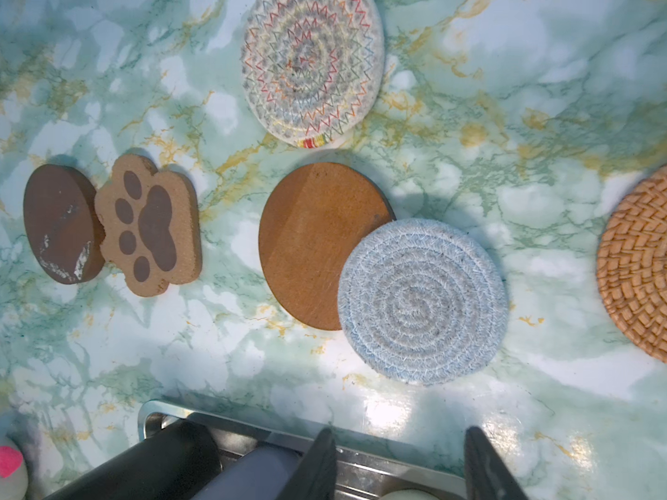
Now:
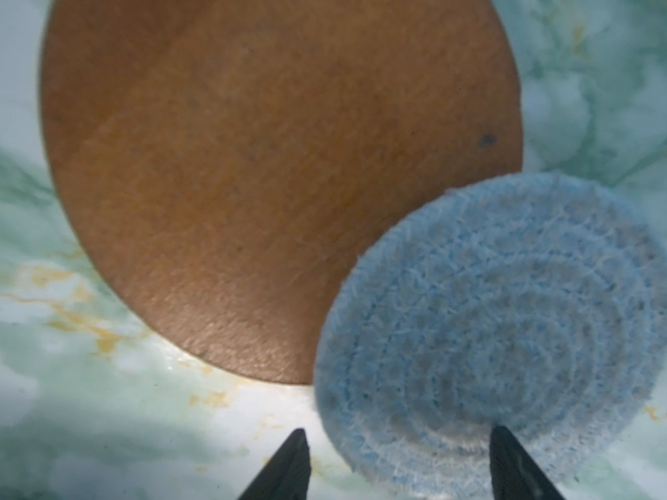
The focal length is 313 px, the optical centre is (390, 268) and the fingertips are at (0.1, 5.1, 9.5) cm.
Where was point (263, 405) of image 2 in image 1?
[336, 349]
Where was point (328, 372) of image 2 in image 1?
[342, 315]
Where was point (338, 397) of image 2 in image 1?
[349, 326]
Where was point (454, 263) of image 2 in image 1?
[372, 262]
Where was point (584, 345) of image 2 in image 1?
[446, 284]
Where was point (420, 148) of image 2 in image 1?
[356, 227]
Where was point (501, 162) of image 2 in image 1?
[383, 221]
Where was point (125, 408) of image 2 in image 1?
[290, 359]
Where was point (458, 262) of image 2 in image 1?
[373, 261]
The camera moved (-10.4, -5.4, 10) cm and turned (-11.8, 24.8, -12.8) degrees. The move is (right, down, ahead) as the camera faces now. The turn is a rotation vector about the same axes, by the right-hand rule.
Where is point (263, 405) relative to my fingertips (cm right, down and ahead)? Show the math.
In image 1: (336, 349)
Lens distortion: small
Corrected for the turn = (336, 349) rotated by (11.8, -24.8, 12.8) degrees = (166, 258)
Disparity in y = 258 − 405 = -147 px
Pixels from centre = 258 − 268 = -10 px
Depth = (focal length × move down − pixels from centre × move ahead) / disparity = (313 × (-5.4) − (-10) × 10) / (-147) = (-1690.2 − (-100)) / (-147) = -1590.2 / (-147) = 10.8 cm
Right of the camera ≈ -4.4 cm
Down from the camera ≈ 4.4 cm
From the fingertips = (right, down, depth) − fingertips = (-4.4, 4.4, 10.8) − (0.1, 5.1, 9.5) = (-4.5, -0.7, 1.3) cm
Between the fingers? maybe
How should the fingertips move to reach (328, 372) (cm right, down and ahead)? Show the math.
In image 1: (342, 315)
Lens distortion: small
Corrected for the turn = (342, 315) rotated by (11.8, -24.8, 12.8) degrees = (180, 221)
Disparity in y = 221 − 372 = -151 px
Pixels from centre = 221 − 268 = -47 px
Depth = (focal length × move down − pixels from centre × move ahead) / disparity = (313 × (-5.4) − (-47) × 10) / (-151) = (-1690.2 − (-470)) / (-151) = -1220.2 / (-151) = 8.1 cm
Right of the camera ≈ -1.6 cm
Down from the camera ≈ 2.5 cm
From the fingertips = (right, down, depth) − fingertips = (-1.6, 2.5, 8.1) − (0.1, 5.1, 9.5) = (-1.7, -2.6, -1.4) cm
Between the fingers? no
